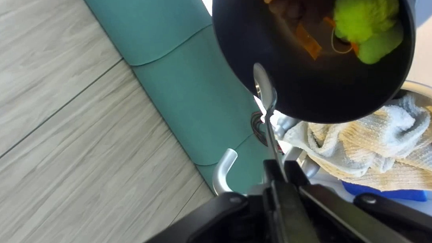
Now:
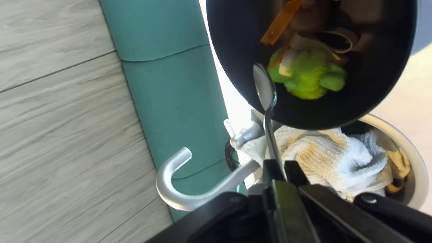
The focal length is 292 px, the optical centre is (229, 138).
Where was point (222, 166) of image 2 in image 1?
[252, 141]
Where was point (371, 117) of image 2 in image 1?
[407, 83]
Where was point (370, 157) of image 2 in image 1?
[413, 120]
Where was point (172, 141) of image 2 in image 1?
[199, 130]
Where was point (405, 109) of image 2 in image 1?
out of view
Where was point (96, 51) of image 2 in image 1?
[106, 64]
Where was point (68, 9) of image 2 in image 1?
[69, 33]
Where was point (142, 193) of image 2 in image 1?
[184, 186]
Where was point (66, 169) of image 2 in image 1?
[112, 181]
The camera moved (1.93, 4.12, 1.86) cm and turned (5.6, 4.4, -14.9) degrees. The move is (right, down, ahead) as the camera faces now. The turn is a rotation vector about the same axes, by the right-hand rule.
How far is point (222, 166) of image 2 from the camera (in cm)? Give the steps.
Same point in image 1: (252, 141)
Lens distortion: small
Without the rotation = (252, 141) rotated by (-5.6, -4.4, 14.9) degrees = (225, 172)
Disparity in y = 172 - 166 = 6 px, too small to triangulate
Depth by eye ~ 192.0 cm
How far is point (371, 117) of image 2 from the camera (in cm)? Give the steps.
Same point in image 1: (407, 83)
Lens distortion: small
Without the rotation = (407, 83) rotated by (-5.6, -4.4, 14.9) degrees = (381, 156)
Disparity in y = 156 - 117 = 39 px
Pixels from centre = 156 - 138 = 18 px
Depth = (focal length * move down - pixels from centre * move ahead) / disparity = (292 * 4.12 - 18 * 1.86) / 39 = (1203.04 - 33.48) / 39 = 1169.56 / 39 = 30.0 cm
